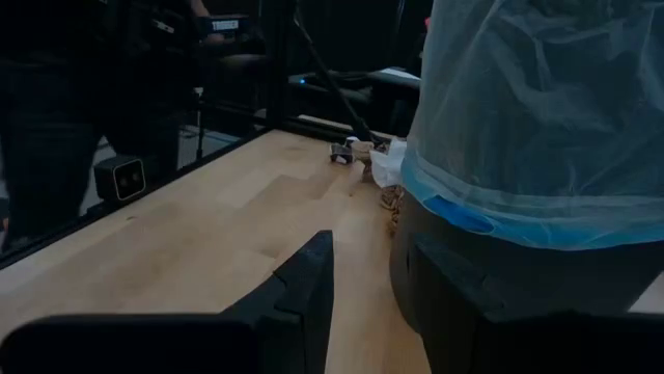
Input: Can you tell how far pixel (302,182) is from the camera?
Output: Pixel (302,182) has a depth from the camera of 59.1 centimeters.
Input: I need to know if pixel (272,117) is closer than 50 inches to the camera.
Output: yes
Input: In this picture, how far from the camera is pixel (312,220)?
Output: Seen from the camera, pixel (312,220) lies at a depth of 47.7 centimeters.
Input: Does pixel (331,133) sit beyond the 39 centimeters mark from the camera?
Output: yes
